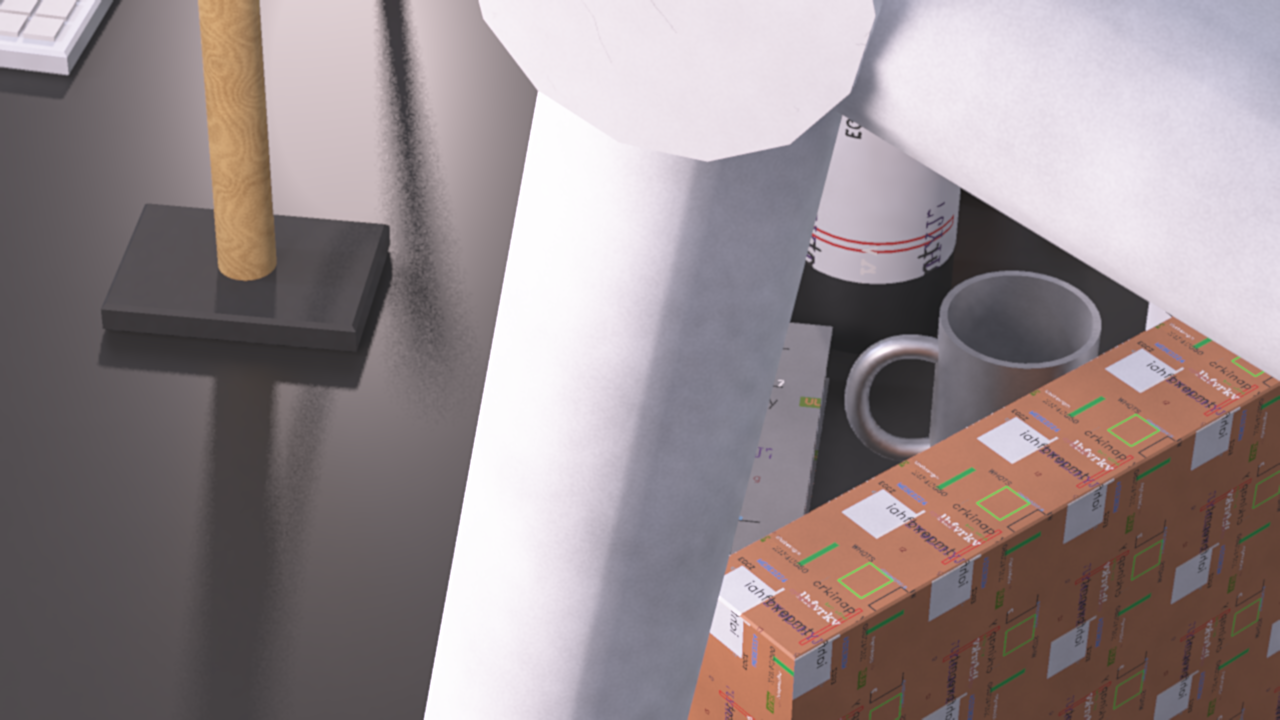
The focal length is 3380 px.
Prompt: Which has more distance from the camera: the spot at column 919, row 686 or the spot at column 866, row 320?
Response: spot at column 866, row 320

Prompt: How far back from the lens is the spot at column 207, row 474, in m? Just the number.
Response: 1.45

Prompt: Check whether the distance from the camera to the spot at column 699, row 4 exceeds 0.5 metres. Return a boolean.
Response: true

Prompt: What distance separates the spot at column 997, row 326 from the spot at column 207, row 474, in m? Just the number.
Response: 0.34

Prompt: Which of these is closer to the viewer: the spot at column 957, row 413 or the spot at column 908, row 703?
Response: spot at column 908, row 703

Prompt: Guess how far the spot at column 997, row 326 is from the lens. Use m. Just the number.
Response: 1.43

